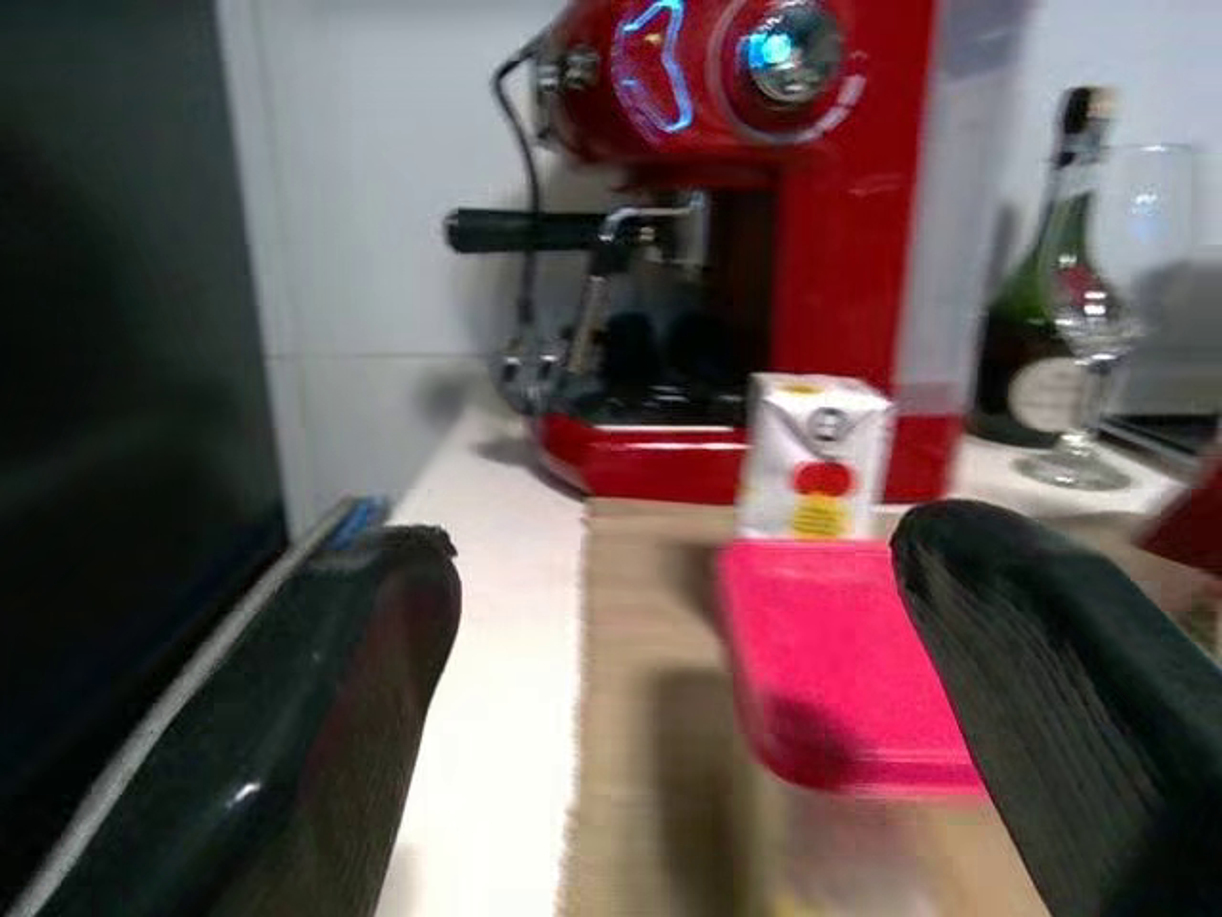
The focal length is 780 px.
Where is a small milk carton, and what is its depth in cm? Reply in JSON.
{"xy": [821, 428], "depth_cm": 25.4}
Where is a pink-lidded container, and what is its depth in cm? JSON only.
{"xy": [854, 772], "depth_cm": 13.0}
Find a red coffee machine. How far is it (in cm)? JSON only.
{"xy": [804, 148], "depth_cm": 38.2}
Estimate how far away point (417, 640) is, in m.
0.084
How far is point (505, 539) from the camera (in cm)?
37.5
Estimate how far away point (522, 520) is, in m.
0.396
